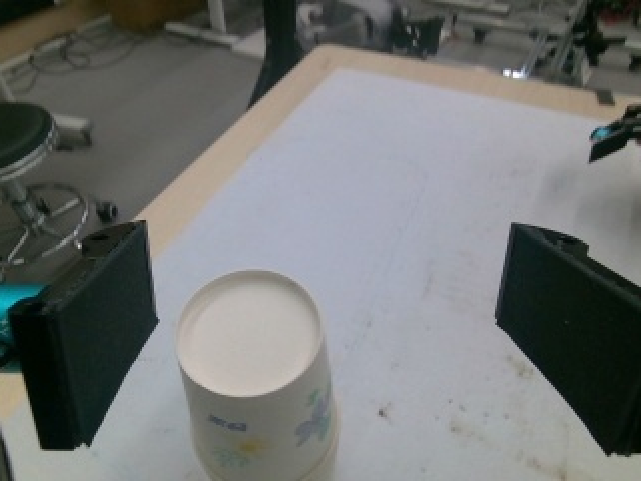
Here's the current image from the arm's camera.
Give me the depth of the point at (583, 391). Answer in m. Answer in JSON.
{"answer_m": 0.082}
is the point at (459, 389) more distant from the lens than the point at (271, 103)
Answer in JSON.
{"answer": false}
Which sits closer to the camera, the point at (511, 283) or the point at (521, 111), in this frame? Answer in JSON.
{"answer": "point at (511, 283)"}
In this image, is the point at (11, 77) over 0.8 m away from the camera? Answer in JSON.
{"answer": true}
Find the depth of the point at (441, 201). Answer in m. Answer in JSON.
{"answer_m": 0.475}
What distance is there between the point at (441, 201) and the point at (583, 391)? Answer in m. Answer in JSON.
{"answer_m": 0.408}
